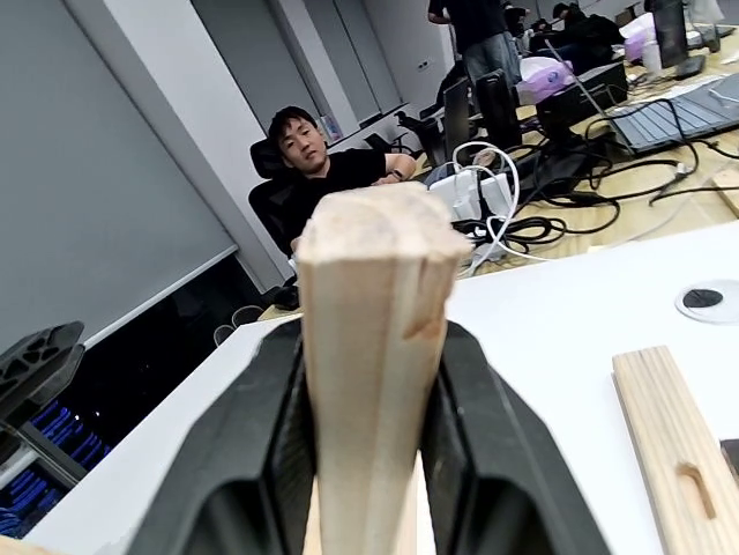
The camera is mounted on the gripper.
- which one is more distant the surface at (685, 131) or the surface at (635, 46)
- The surface at (635, 46).
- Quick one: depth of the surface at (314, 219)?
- 6.6 cm.
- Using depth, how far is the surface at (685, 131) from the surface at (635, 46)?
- 89.8 cm.
